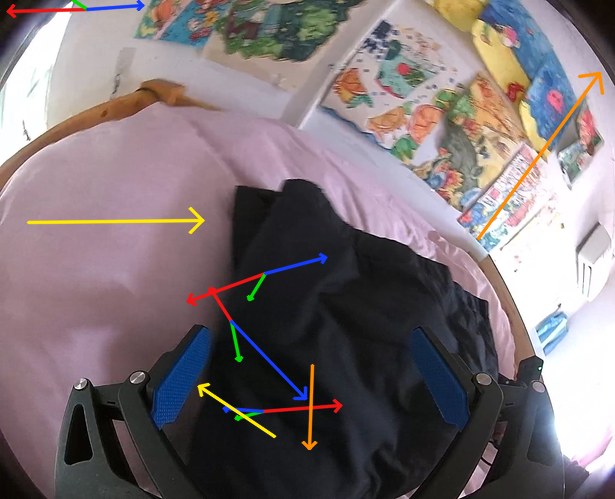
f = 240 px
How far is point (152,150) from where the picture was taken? 185 millimetres from the camera.
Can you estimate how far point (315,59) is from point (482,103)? Roughly 430 millimetres.
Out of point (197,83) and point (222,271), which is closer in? point (222,271)
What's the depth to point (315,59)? Approximately 364 millimetres.
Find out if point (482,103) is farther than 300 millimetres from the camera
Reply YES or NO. YES.
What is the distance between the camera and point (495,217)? About 614 millimetres.
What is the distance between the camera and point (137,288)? Roughly 118 millimetres from the viewpoint.
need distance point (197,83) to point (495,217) Best guess: 975 millimetres.
